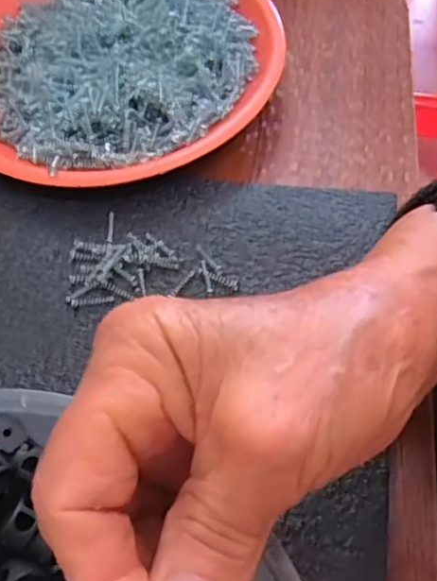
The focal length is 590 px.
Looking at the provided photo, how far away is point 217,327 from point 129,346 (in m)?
0.021

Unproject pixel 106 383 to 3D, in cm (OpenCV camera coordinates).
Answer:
(-2.6, 2.1, 13.5)

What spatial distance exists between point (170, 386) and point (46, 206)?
7.77 inches

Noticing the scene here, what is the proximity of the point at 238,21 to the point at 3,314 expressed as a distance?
8.38 inches

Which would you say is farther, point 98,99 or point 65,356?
point 98,99

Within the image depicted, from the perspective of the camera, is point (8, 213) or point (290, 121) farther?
point (290, 121)

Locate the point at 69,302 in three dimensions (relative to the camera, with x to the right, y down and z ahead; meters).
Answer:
(-0.069, 0.006, 0.273)

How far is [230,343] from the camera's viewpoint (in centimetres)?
13.6

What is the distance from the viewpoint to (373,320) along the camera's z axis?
0.142 meters

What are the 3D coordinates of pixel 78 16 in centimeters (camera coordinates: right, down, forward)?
(-8.2, -15.9, 35.0)

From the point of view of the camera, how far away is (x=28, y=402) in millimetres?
213

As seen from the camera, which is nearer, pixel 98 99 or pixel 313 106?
pixel 98 99

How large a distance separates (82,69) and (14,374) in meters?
0.175

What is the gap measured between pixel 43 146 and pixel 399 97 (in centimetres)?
20.4

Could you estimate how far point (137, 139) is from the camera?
319 mm

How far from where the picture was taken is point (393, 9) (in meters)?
0.386

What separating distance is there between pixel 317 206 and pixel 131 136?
0.106 metres

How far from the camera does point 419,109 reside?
0.862 metres

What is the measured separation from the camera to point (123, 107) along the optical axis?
31.6cm

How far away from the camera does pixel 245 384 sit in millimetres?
130

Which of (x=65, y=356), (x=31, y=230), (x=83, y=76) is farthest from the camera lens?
(x=83, y=76)

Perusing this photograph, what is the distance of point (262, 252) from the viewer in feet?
0.930

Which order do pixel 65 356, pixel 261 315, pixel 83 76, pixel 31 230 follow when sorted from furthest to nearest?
pixel 83 76
pixel 31 230
pixel 65 356
pixel 261 315
